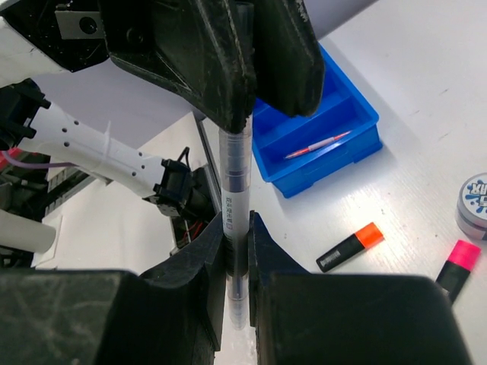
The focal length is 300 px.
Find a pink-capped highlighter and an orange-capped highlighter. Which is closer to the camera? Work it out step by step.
Pink-capped highlighter: pixel (459, 265), depth ≈ 36.8 cm
Orange-capped highlighter: pixel (364, 239), depth ≈ 43.8 cm
Comparison: 36.8 < 43.8
Closer: pink-capped highlighter
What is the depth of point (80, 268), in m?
0.738
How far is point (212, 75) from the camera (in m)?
0.070
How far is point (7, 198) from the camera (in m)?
2.291
